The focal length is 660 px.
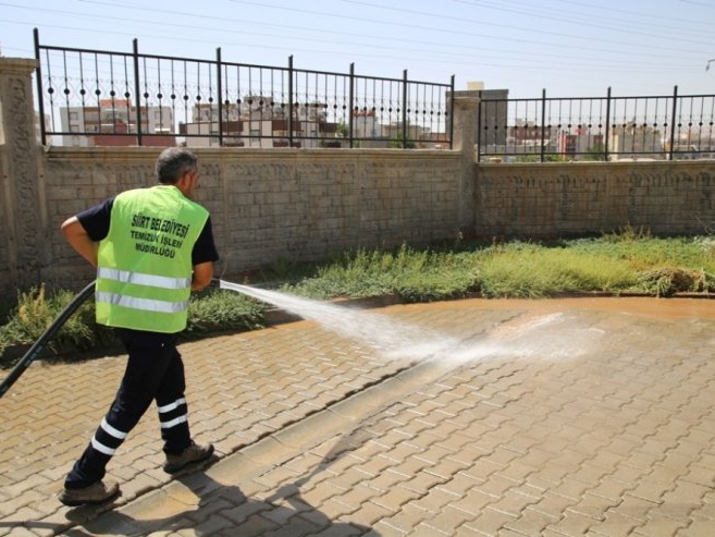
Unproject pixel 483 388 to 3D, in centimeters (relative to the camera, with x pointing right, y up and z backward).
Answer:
(116, -110, -604)

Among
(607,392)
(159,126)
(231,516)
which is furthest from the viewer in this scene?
(159,126)

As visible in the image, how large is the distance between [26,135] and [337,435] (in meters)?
5.93

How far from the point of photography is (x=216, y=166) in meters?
10.2

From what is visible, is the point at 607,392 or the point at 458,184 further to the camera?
the point at 458,184

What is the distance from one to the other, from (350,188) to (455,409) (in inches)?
285

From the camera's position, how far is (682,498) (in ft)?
13.3

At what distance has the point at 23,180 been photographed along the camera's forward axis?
27.3 ft

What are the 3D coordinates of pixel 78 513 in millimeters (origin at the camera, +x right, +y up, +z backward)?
(-1601, -1407, -3806)

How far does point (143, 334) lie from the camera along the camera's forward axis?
3.89 metres

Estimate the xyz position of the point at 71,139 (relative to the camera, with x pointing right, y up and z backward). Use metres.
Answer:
(-4.45, 2.00, -10.31)

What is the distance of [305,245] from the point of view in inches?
459

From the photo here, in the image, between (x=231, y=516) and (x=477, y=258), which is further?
(x=477, y=258)

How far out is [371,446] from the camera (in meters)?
4.82

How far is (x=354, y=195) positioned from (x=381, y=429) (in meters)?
7.63

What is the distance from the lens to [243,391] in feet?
19.3

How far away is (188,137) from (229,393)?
589cm

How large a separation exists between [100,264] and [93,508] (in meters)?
1.43

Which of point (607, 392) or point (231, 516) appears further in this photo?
point (607, 392)

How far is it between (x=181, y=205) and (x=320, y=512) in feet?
6.54

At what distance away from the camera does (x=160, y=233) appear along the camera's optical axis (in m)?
3.85

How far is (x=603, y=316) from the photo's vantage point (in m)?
8.93

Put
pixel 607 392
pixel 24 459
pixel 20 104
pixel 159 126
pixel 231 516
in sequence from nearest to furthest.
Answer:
pixel 231 516 → pixel 24 459 → pixel 607 392 → pixel 20 104 → pixel 159 126
